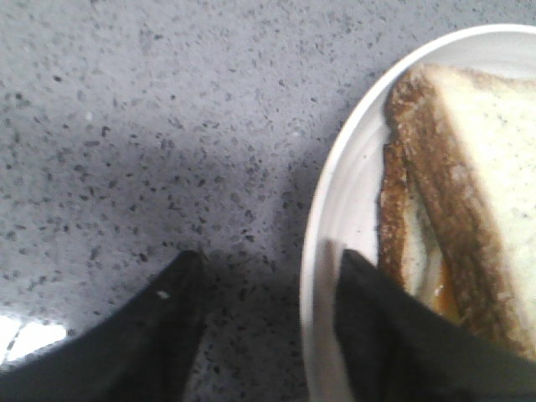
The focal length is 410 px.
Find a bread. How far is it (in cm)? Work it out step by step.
Pixel: (464, 123)
Edges: (460, 69), (460, 316)
Size in the image = 316 - 69 = 247 px
Physical size ≈ 7.6 cm
Distance from the camera = focal length * physical size / size in the image = 410 * 7.6 / 247 = 12.6 cm
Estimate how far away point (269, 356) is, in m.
0.128
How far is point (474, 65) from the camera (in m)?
0.157
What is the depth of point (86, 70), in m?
0.128
